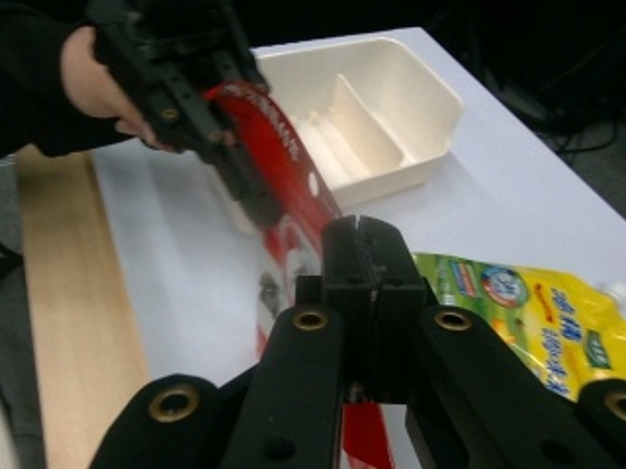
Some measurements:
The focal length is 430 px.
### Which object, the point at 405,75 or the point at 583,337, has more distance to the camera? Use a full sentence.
Of the point at 405,75 and the point at 583,337, the one farther from the camera is the point at 405,75.

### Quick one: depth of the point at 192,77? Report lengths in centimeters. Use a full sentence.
The camera sees the point at 192,77 at a depth of 22.1 cm.

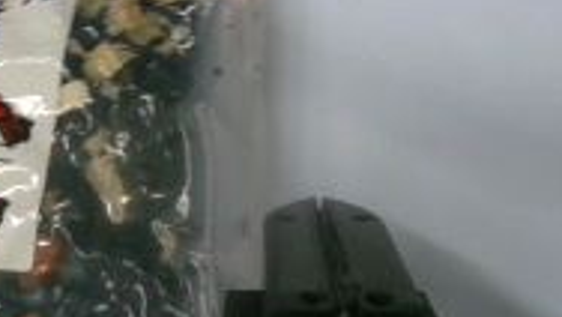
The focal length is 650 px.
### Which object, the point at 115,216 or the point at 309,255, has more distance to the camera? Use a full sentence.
Of the point at 115,216 and the point at 309,255, the one farther from the camera is the point at 115,216.

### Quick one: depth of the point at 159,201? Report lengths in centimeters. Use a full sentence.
The camera sees the point at 159,201 at a depth of 11.4 cm.

